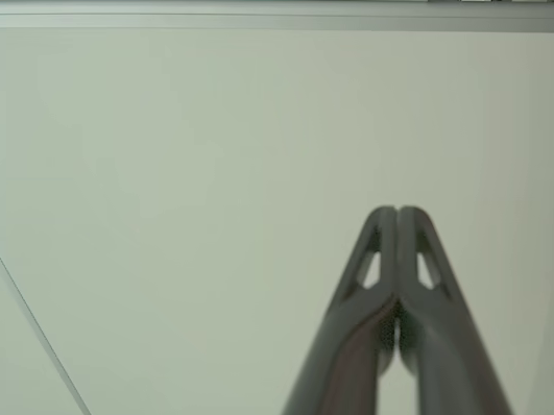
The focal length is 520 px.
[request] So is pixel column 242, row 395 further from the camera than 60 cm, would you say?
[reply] yes
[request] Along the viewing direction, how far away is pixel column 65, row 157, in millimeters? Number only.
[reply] 861
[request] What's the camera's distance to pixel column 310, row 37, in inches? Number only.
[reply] 26.3
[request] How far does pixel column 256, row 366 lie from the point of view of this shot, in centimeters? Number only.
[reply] 112.3
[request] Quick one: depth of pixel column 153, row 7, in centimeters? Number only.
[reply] 68.7
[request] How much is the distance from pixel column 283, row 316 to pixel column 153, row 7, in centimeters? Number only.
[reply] 58.3
